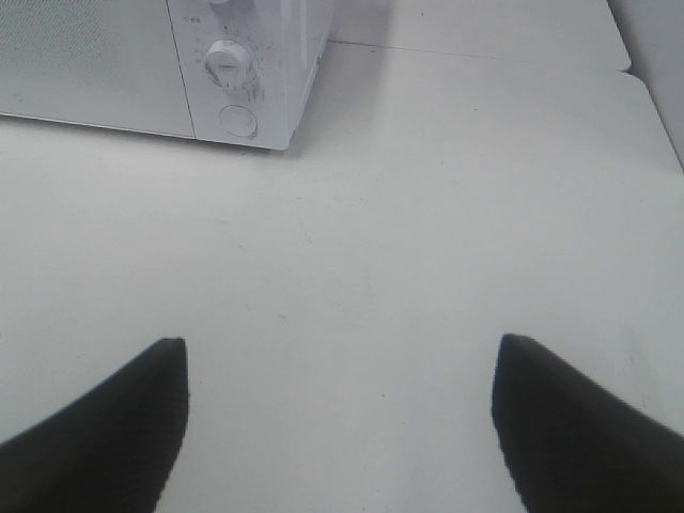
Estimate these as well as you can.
Would nudging the camera leftward bring the microwave located at column 205, row 70 closer to the middle of the view? Yes
Splitting the photo into two halves along a vertical line through the gripper, is the round button located at column 238, row 120 found in the right or left part? Left
If someone wants to set a spoon beside the round button located at column 238, row 120 on the side opposite the gripper, which side, left or right, in the camera's view should they use? Left
